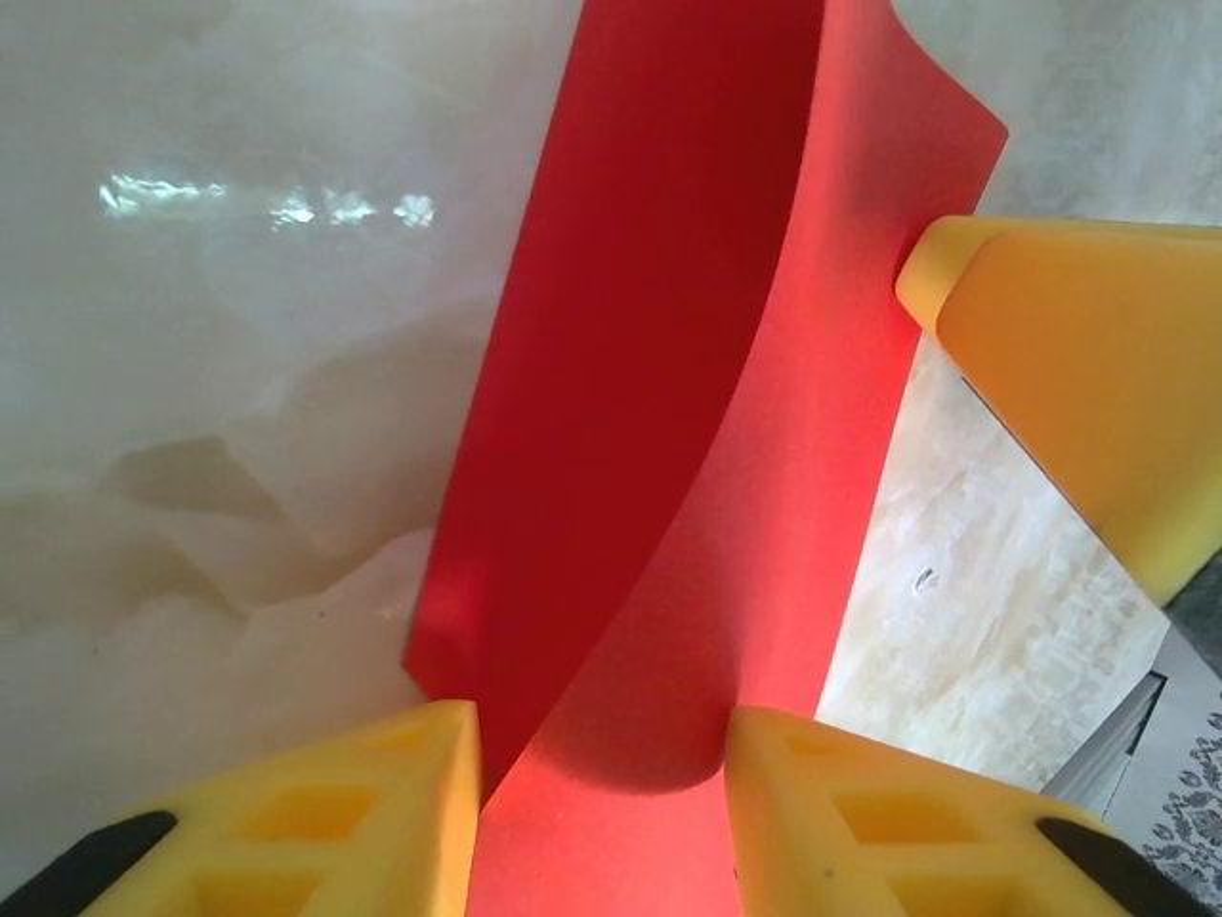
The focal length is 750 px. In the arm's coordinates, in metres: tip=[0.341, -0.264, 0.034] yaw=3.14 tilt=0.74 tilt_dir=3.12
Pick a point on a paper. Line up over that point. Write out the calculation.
Paper: at (650, 480)
Going straight down, the gripper lands at: (605, 739)
Offset right in the picture ≈ 0.011 m
Offset up in the picture ≈ 0.031 m
Picture right, in the arm's axes = (cos(yaw), sin(yaw)) = (cos(3.14), sin(3.14)) = (-1.000, 0.002)
Picture up, in the arm's axes = (-sin(yaw), cos(yaw)) = (-0.002, -1.000)
Move = offset right × picture right + offset up × picture up = 0.011 × (-1.000, 0.002) + 0.031 × (-0.002, -1.000) = (-0.011, -0.031) m
New position = tip + move = (0.341, -0.264) + (-0.011, -0.031) = (0.330, -0.295) m
Distance to move = √((-0.011)² + (-0.031)²) = 0.033 m
Lined up to begin with (within 0.02 m)? 0.033 ≥ 0.02, so no
